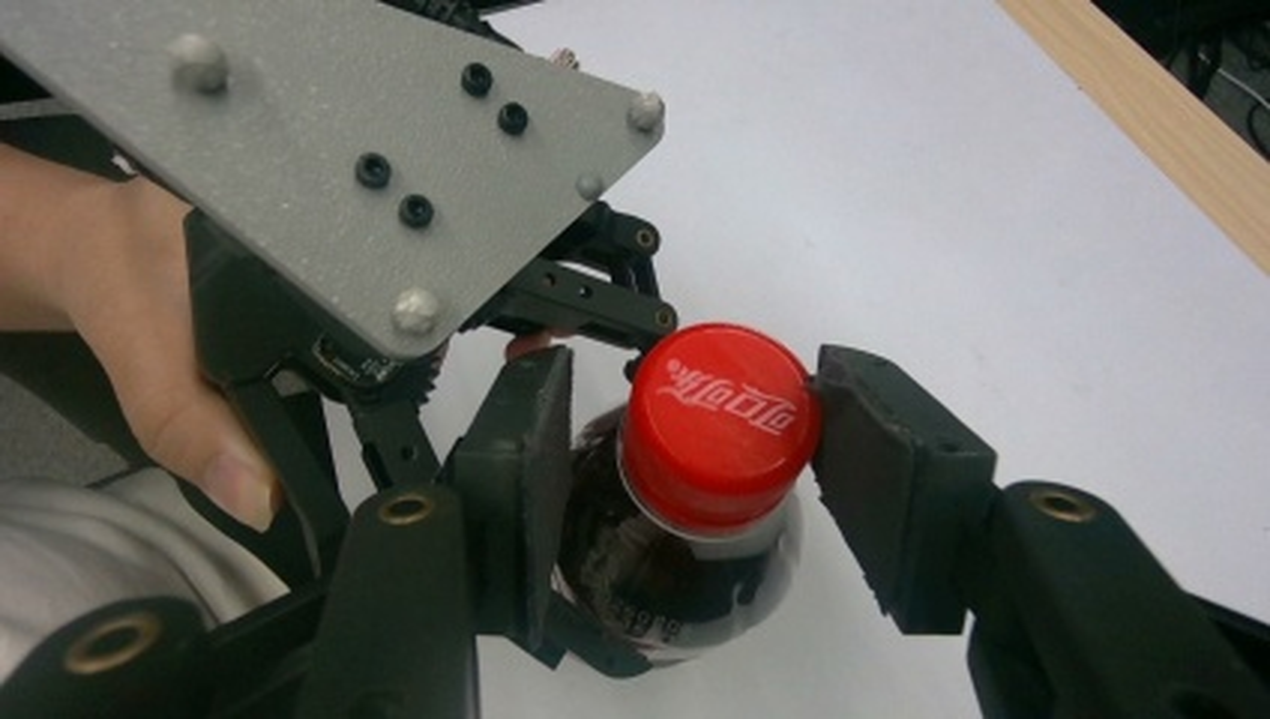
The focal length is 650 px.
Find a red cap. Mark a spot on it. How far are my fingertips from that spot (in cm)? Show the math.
Where the fingertips would meet: pixel (685, 396), depth ≈ 11.2 cm
Red cap: pixel (720, 426), depth ≈ 10.8 cm
Forward = object depth − fingertip depth = 10.8 − 11.2 = -0.4 cm
Right of the fingertips ≈ 0.5 cm
Down from the fingertips ≈ 0.5 cm
Distance = √(forward² + right² + down²) = √((-0.4)² + 0.5² + 0.5²) = 0.8 cm
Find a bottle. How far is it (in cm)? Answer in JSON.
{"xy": [690, 570], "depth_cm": 13.3}
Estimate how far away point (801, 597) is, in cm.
27.5
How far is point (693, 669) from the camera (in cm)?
26.3
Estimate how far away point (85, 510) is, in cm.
33.2
